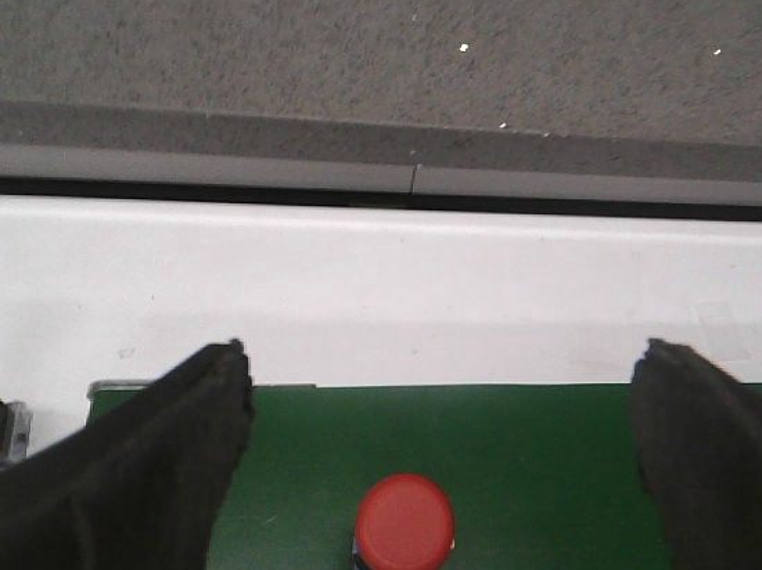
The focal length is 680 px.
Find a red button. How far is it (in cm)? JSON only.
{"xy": [405, 530], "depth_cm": 24.1}
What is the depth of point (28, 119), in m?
0.414
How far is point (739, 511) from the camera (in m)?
0.083
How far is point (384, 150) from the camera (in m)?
0.453
